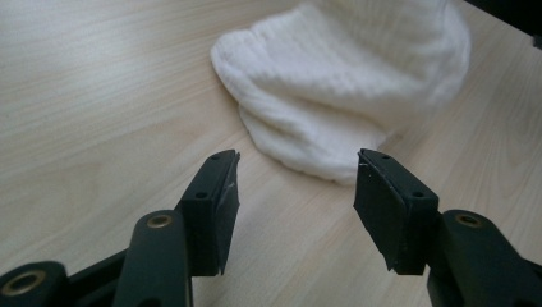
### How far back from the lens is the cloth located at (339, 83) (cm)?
That's 15.9 cm.

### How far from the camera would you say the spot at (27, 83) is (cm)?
16.0 cm.

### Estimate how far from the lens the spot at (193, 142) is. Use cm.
Maybe 16.2 cm.

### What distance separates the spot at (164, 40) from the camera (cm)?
Around 21.1 cm.

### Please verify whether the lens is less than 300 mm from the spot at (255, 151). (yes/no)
Yes.

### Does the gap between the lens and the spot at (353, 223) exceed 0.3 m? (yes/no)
No.

